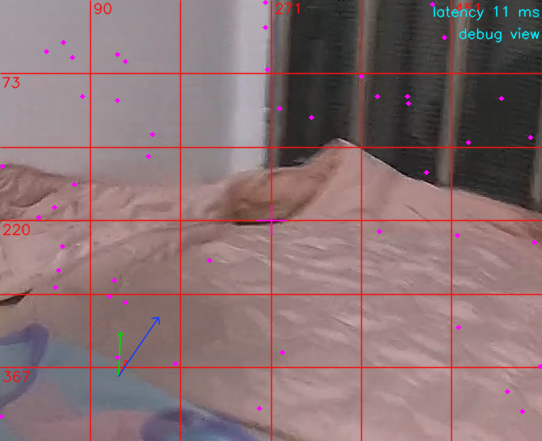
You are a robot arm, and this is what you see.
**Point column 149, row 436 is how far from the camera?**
296 mm

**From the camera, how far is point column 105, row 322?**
442 mm

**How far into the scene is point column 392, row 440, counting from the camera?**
314 mm

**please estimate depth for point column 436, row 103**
842 mm

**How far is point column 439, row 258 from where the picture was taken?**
639 mm

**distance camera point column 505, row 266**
630 mm

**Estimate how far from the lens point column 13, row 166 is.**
659 mm

